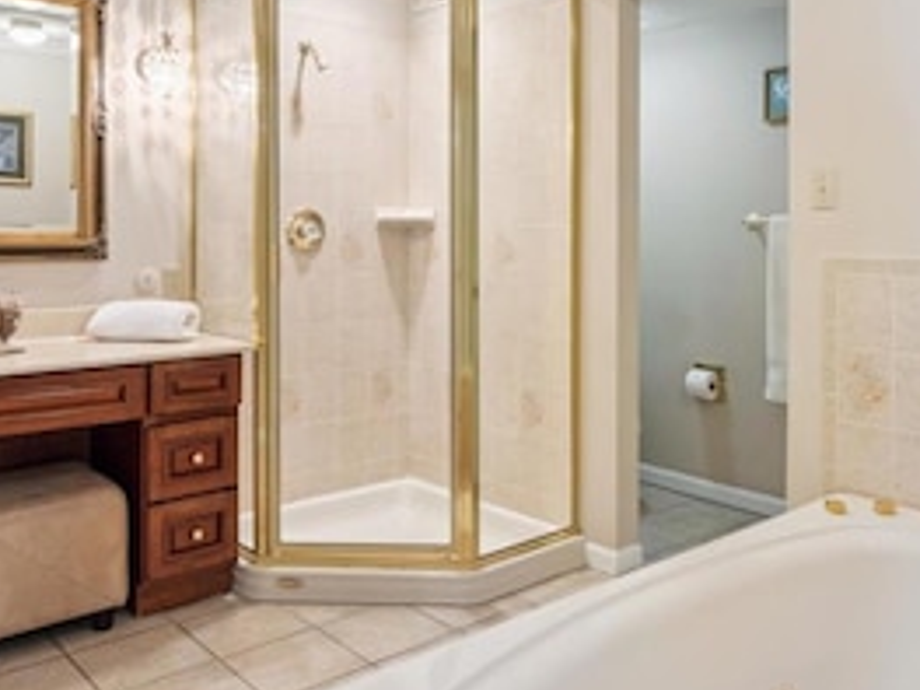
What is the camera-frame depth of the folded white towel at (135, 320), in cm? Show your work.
Edge pixels: (87, 320), (201, 320)
True span parallel to the image plane ≈ 34.6 cm
Span in pixels = 201 - 87 = 114 px
Focal length ≈ 960 px
Distance from the camera = focal length × true span / span in pixels = 960 × 34.6 / 114 = 291.4 cm
